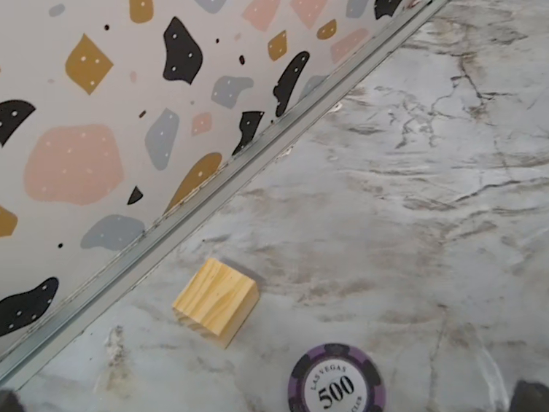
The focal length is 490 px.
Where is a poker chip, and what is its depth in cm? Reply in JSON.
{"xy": [333, 383], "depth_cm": 20.9}
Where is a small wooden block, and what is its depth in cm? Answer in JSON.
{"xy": [216, 302], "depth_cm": 23.3}
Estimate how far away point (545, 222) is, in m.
0.252
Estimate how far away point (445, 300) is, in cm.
23.0
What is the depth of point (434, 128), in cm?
31.3
